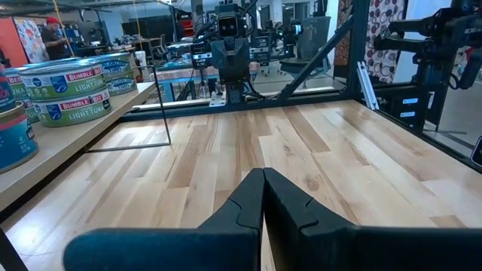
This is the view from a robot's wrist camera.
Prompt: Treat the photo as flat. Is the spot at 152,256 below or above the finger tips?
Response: The spot at 152,256 appears below the finger tips in the photo.

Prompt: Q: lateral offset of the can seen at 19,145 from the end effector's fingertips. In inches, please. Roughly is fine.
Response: I'd say 8 inches to the left.

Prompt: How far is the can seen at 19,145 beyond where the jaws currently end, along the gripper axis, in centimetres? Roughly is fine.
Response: About 9 centimetres along the axis.

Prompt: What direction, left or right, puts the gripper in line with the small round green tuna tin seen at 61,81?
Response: The small round green tuna tin seen at 61,81? left.

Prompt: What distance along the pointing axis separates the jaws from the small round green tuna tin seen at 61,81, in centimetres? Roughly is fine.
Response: About 17 centimetres along the axis.

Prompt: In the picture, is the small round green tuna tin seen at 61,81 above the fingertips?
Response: Yes.

